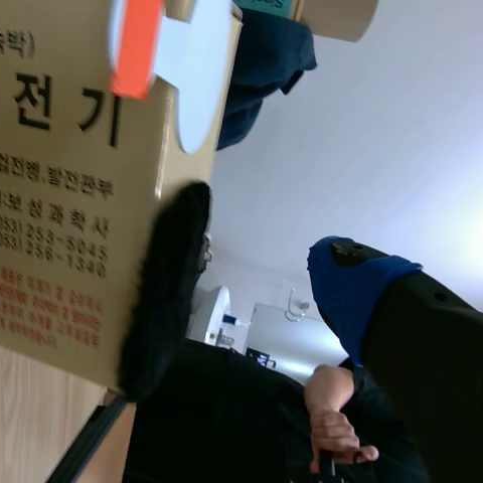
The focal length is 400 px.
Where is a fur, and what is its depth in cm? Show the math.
Position in the image: (169, 292)
Opposite edges: (138, 400), (192, 182)
Span in the image = √((192 - 138)² + (400 - 182)²) = 225 px
Real span ≈ 10.1 cm
Depth = focal length × real span / span in the image = 400 × 10.1 / 225 = 18.0 cm
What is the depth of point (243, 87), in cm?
54.7
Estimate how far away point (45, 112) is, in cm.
14.4
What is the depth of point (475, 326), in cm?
6.2
